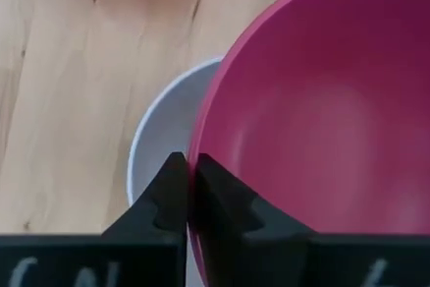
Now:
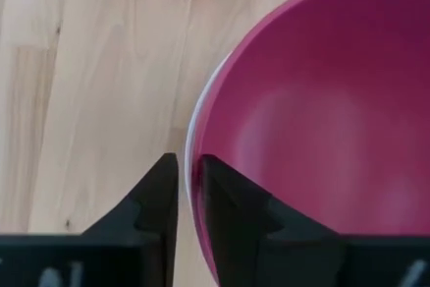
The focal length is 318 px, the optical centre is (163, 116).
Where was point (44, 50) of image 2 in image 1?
[10, 70]
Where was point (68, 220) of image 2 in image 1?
[28, 221]
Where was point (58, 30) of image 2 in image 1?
[23, 53]
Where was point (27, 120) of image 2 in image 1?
out of view
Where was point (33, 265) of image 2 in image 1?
on the gripper
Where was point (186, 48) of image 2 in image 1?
[135, 73]
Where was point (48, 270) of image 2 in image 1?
on the gripper
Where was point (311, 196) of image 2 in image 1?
hidden
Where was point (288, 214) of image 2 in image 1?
on the gripper
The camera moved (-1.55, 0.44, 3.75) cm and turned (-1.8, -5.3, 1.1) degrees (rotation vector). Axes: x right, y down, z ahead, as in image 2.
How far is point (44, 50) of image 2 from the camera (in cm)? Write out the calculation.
Match in image 1: (10, 70)
Lens distortion: small
Without the rotation = (10, 70) rotated by (1.8, 5.3, -1.1) degrees = (43, 64)
Shift in y = 64 - 50 = 14 px
Pixels from centre = 64 - 116 = -52 px
Depth = (focal length × move down - pixels from centre × move ahead) / shift = (318 × 0.44 - (-52) × 3.75) / 14 = (139.92 - (-195)) / 14 = 334.92 / 14 = 23.9 cm
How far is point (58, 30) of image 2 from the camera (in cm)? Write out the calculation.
Match in image 1: (23, 53)
Lens distortion: small
Without the rotation = (23, 53) rotated by (1.8, 5.3, -1.1) degrees = (55, 47)
Shift in y = 47 - 30 = 17 px
Pixels from centre = 47 - 116 = -69 px
Depth = (focal length × move down - pixels from centre × move ahead) / shift = (318 × 0.44 - (-69) × 3.75) / 17 = (139.92 - (-258.75)) / 17 = 398.67 / 17 = 23.5 cm
